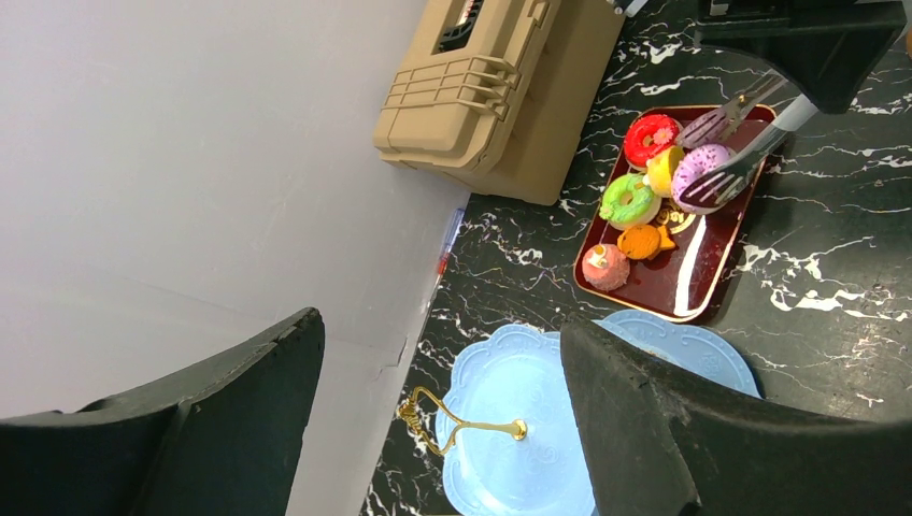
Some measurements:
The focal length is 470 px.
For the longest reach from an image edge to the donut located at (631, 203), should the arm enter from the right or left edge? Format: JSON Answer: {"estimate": "left"}
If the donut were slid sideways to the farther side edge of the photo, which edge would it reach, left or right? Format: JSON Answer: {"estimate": "left"}
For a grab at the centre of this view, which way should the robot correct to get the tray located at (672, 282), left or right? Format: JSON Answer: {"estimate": "right"}
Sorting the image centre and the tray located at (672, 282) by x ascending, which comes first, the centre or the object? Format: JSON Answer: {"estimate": "the centre"}
